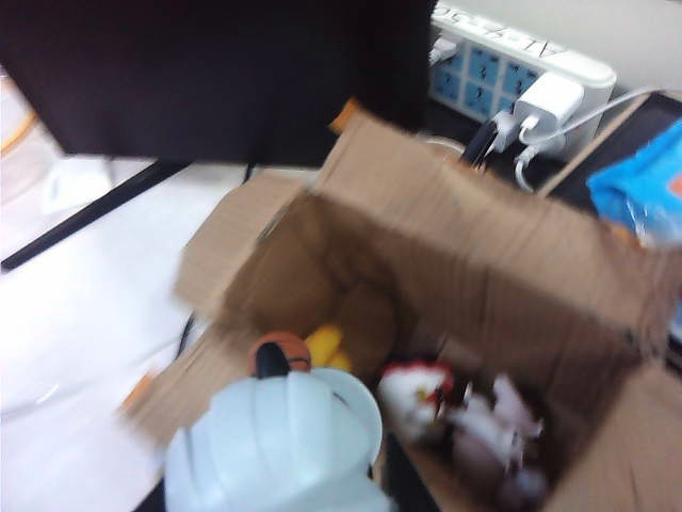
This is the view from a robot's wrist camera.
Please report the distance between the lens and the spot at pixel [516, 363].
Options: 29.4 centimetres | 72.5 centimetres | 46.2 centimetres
29.4 centimetres
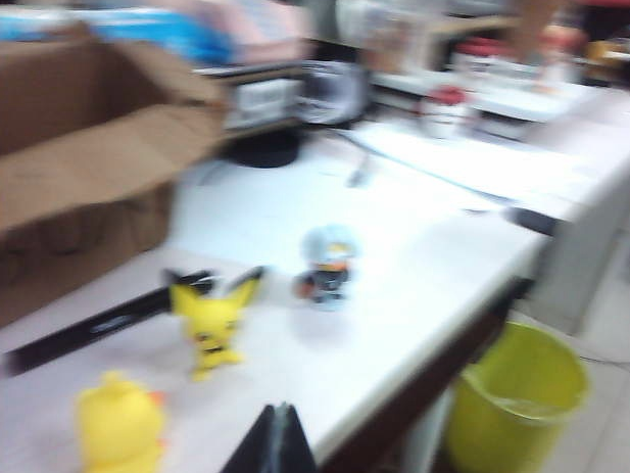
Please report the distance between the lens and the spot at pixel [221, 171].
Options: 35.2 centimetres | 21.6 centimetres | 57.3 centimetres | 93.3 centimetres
57.3 centimetres
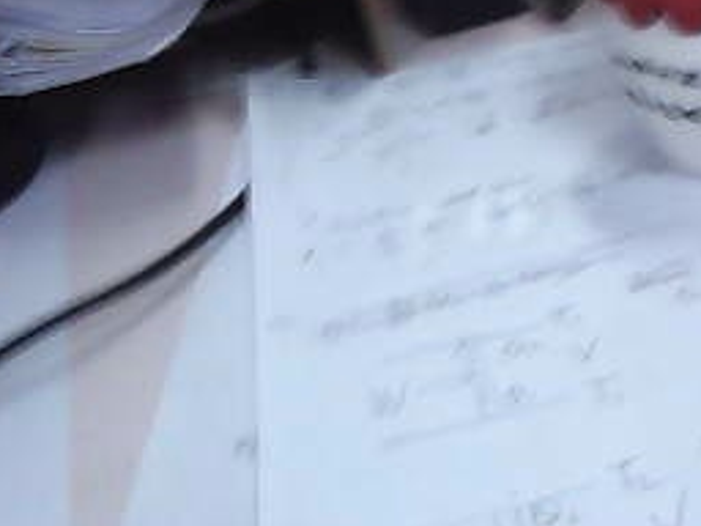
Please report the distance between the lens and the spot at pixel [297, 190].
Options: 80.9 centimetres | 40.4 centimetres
40.4 centimetres
